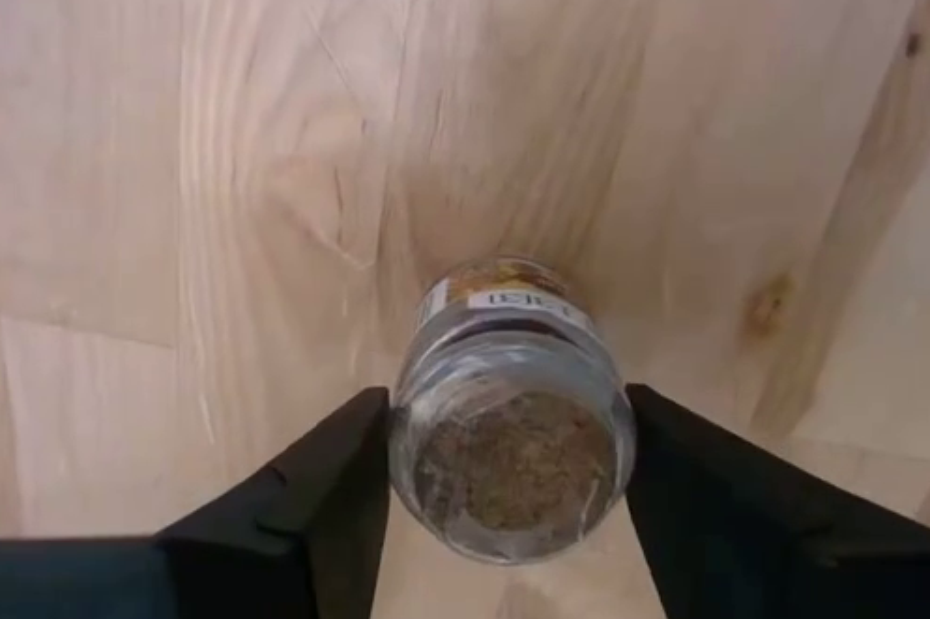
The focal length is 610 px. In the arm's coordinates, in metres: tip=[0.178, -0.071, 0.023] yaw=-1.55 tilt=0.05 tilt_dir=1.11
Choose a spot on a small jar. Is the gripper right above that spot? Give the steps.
Small jar: at (513, 425)
Spot straight below the gripper: (497, 421)
Error right in the image ≈ 0.001 m
Error up in the image ≈ 0.009 m
Image right, in the arm's axes = (cos(yaw), sin(yaw)) = (cos(-1.55), sin(-1.55)) = (0.021, -1.000)
Image up, in the arm's axes = (-sin(yaw), cos(yaw)) = (1.000, 0.021)
Move = error right * image right + error up * image up = 0.001 * (0.021, -1.000) + 0.009 * (1.000, 0.021) = (0.009, -0.001) m
New position = tip + move = (0.178, -0.071) + (0.009, -0.001) = (0.187, -0.072) m
Distance to move = sqrt(0.009^2 + (-0.001)^2) = 0.009 m
Lined up (within 0.02 m)? 0.009 < 0.02, so yes
